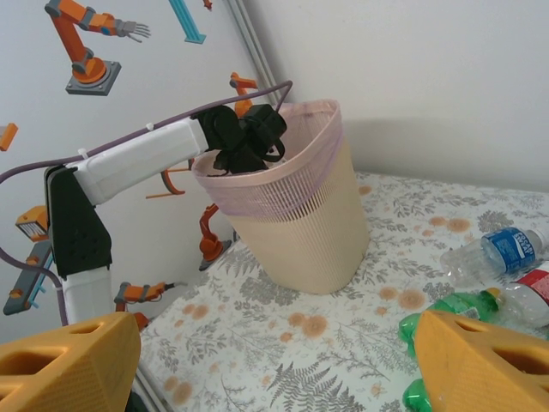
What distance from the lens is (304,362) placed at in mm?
556

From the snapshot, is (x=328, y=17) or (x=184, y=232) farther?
(x=184, y=232)

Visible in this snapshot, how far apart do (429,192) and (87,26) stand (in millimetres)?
808

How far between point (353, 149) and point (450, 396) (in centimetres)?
95.0

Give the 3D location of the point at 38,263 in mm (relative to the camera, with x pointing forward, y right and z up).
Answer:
(695, -493, -120)

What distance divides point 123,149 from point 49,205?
10.9cm

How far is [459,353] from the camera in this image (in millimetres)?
73

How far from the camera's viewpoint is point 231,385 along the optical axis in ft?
1.89

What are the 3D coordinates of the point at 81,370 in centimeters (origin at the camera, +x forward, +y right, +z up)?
(6.9, -4.0, -3.4)

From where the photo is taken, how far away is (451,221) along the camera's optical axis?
0.67 metres

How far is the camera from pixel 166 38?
78.7 centimetres

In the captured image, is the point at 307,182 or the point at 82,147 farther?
the point at 82,147

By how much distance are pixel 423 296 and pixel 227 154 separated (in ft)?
1.32

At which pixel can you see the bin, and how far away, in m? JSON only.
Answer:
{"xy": [299, 223], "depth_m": 0.546}

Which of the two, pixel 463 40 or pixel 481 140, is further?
pixel 481 140

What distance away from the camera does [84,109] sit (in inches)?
27.65

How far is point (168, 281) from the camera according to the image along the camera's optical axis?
89.6 cm

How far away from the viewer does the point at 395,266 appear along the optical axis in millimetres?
639
